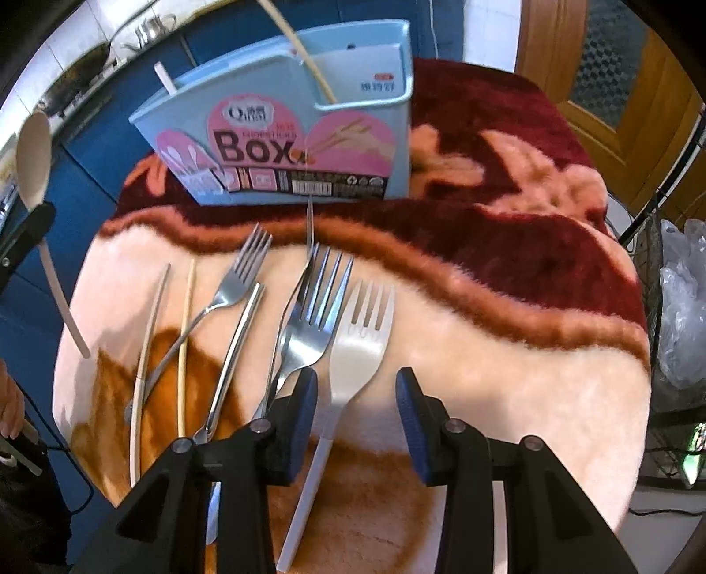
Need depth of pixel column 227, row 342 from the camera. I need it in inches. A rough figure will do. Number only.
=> 6
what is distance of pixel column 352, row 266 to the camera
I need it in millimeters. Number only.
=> 149
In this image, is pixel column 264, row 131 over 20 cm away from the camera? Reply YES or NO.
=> NO.
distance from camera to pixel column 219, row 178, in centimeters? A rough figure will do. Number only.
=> 16
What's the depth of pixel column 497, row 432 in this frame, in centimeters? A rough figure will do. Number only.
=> 11
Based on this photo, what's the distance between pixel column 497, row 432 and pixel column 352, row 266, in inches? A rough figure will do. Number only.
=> 5
